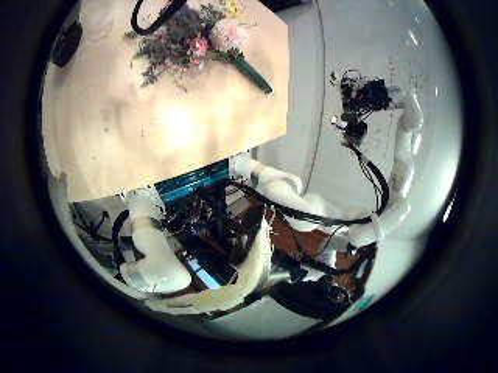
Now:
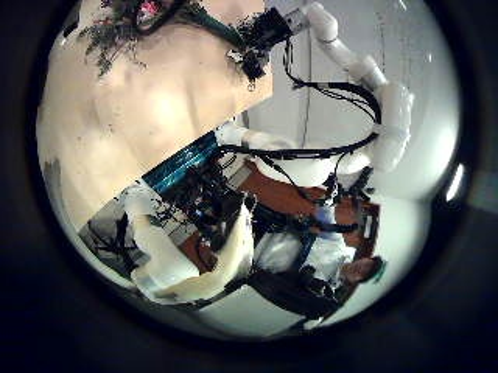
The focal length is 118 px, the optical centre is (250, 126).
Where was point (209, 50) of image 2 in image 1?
[241, 91]
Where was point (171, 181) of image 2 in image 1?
[179, 194]
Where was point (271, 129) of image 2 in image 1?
[279, 166]
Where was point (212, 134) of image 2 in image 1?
[226, 161]
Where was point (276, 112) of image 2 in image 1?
[286, 150]
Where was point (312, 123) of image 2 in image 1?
[319, 166]
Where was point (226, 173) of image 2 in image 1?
[227, 200]
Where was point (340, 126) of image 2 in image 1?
[346, 171]
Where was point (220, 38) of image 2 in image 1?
[252, 82]
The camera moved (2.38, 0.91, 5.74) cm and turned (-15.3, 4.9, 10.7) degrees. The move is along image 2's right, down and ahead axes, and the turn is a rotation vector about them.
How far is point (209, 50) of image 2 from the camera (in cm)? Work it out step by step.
Same point in image 1: (241, 91)
Lens distortion: too large to triangulate
Depth by eye ≈ 33.7 cm
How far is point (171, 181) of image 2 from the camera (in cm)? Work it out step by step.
Same point in image 1: (179, 194)
Lens distortion: too large to triangulate
Depth by eye ≈ 37.3 cm
